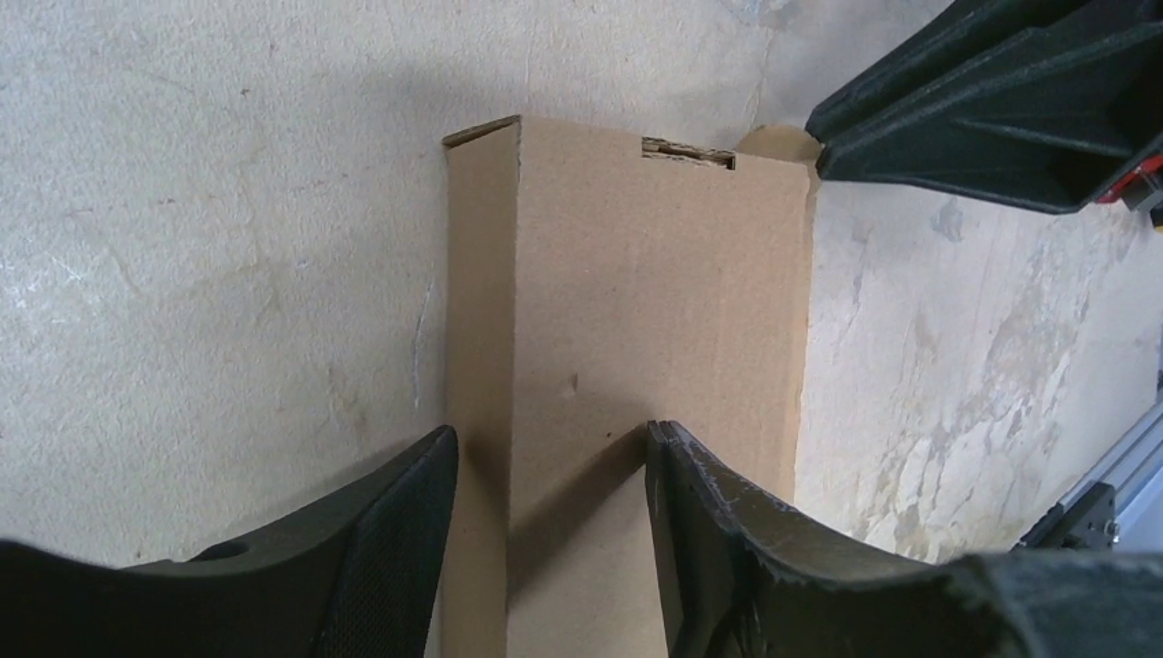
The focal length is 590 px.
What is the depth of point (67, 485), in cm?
12.8
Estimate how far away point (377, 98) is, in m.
0.15
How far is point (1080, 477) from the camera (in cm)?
46.6
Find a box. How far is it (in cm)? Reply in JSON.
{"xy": [631, 239], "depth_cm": 13.6}
